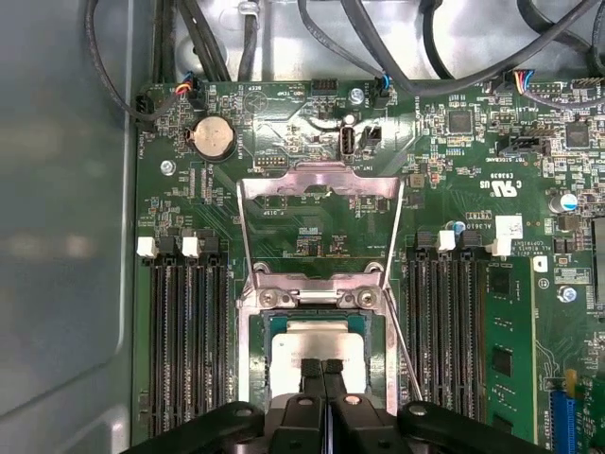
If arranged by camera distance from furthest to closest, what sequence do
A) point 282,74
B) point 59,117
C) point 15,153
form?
point 282,74, point 59,117, point 15,153

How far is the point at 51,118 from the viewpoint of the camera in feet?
0.424

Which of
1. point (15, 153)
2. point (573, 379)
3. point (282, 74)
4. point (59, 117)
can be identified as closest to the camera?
point (15, 153)

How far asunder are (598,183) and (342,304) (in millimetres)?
140

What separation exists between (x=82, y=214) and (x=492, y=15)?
229 mm

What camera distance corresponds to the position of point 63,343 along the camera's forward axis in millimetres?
135

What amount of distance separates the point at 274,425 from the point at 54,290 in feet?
0.296

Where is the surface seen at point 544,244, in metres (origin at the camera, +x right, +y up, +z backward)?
(0.120, -0.006, -0.182)

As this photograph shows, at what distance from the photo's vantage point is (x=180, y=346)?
0.587 ft

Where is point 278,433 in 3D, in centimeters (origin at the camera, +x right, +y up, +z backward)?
(-0.5, -5.0, -9.2)

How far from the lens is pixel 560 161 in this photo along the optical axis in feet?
0.604

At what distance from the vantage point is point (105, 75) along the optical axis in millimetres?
154

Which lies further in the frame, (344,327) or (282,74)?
(282,74)

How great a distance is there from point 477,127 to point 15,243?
0.650 feet

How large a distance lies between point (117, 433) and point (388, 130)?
0.643 feet

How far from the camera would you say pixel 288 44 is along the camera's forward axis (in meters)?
0.205

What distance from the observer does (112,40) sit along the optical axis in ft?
0.555

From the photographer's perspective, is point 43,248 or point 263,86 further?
point 263,86

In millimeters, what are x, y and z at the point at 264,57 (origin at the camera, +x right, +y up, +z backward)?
(-20, 96, -206)

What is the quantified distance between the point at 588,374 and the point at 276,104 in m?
0.191

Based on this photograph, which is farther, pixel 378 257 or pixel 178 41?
pixel 178 41

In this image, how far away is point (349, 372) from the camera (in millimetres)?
167

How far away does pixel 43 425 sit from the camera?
12.5 cm
